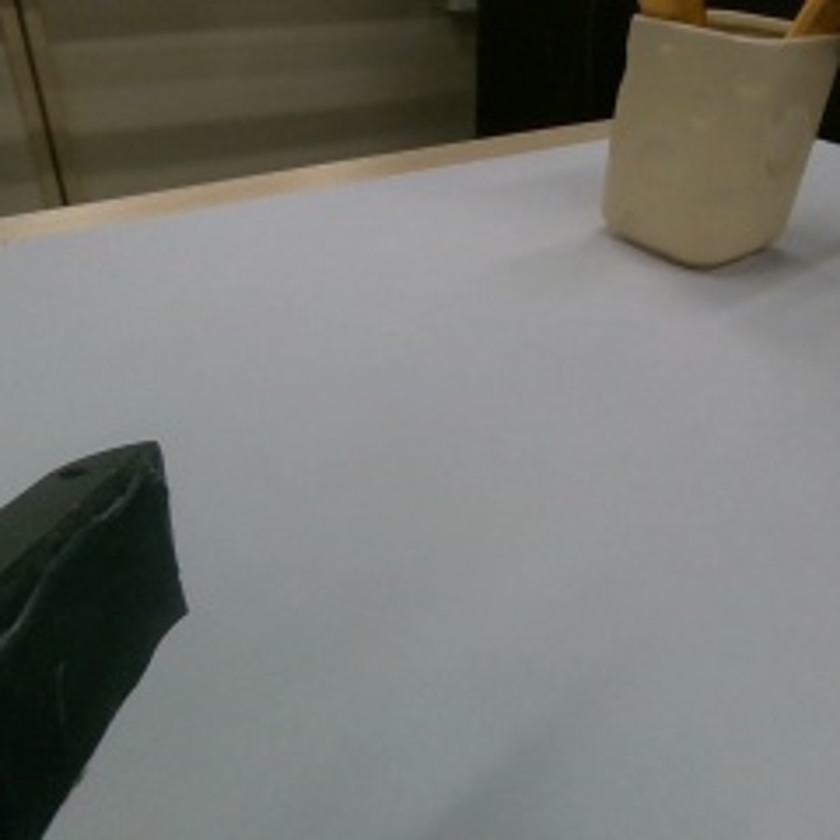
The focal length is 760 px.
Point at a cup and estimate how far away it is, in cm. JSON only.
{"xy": [722, 99], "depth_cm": 34.0}
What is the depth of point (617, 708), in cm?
18.0
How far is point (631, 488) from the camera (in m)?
0.24
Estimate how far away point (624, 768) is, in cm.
16.8
